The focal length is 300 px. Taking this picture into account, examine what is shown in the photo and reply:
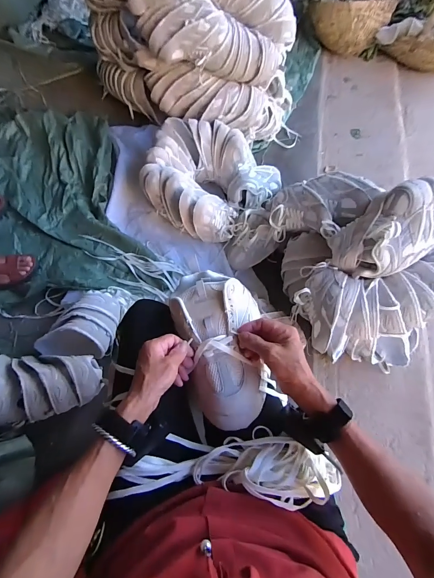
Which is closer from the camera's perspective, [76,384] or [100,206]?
[76,384]

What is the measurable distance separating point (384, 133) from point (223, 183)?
0.908m

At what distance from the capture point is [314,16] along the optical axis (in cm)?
175.7

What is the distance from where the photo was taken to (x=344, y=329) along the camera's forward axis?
0.770 metres

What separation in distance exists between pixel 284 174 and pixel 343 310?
29.15 inches

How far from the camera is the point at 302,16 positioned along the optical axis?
1.807 meters

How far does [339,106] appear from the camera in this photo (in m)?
1.588

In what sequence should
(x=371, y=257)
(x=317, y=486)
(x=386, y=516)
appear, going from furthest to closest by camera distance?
1. (x=371, y=257)
2. (x=317, y=486)
3. (x=386, y=516)

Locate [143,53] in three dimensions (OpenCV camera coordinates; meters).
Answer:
(-0.293, -0.916, 1.197)

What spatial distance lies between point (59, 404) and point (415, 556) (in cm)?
82.6

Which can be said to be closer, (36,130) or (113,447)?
(113,447)

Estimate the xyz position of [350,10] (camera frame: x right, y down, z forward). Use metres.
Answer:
(0.653, -1.378, 1.600)

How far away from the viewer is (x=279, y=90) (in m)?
1.271

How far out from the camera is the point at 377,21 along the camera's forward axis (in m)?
1.617

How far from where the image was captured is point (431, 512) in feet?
0.997

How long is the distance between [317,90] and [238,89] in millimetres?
684

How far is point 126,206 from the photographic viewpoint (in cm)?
122.4

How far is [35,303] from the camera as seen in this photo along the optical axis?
1.058 metres

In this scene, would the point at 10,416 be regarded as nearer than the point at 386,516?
No

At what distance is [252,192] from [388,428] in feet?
2.882

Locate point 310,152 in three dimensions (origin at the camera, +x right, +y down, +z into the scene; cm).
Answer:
(42.0, -61.6, 141.0)

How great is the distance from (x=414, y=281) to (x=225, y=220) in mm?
594

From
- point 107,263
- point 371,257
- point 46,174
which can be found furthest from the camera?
point 46,174
